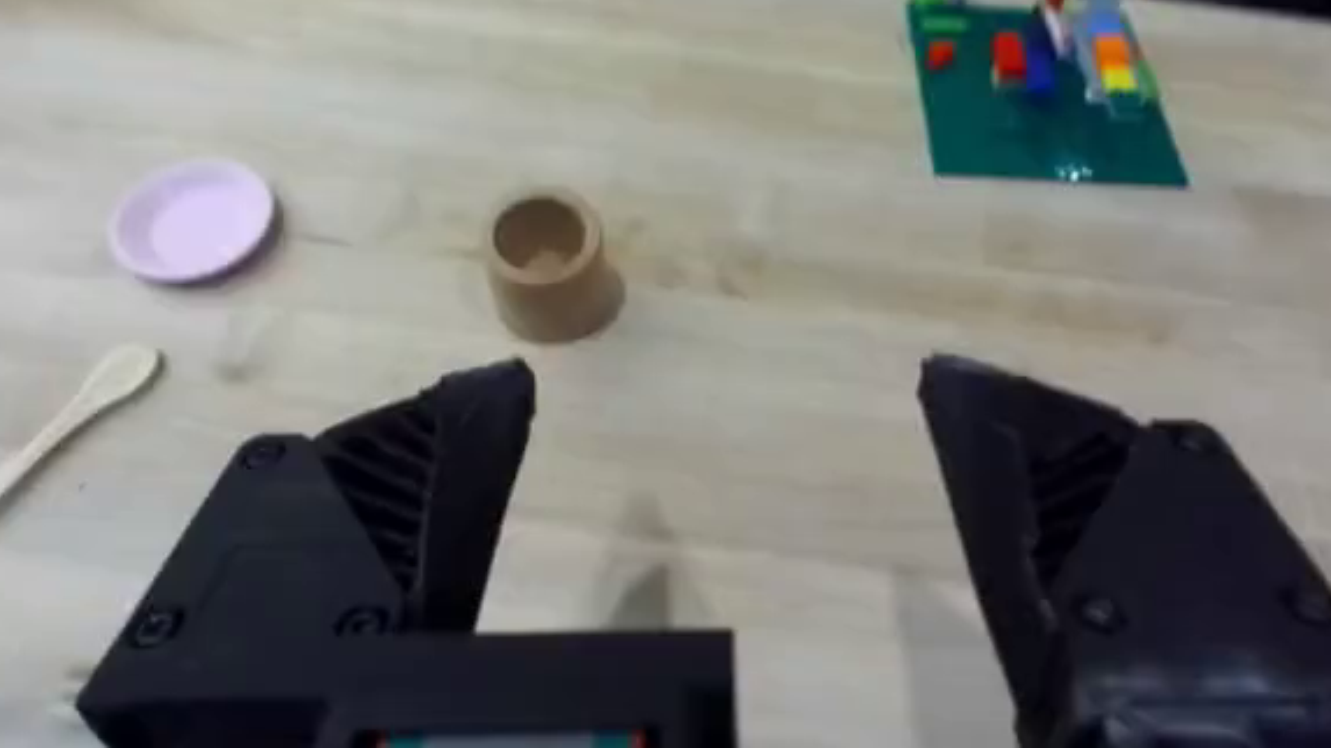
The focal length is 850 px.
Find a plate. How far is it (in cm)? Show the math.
Pixel: (193, 224)
Endpoints: (112, 223), (275, 223)
Size in pixels = 275 − 112 = 163 px
Real size ≈ 8.2 cm
Distance from the camera = focal length × real size ÷ size in pixels = 850 × 8.2 ÷ 163 = 42.8 cm
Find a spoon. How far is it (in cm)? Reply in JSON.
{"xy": [63, 435], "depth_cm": 39.1}
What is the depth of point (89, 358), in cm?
41.3
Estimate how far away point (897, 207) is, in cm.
50.0
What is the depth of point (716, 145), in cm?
51.6
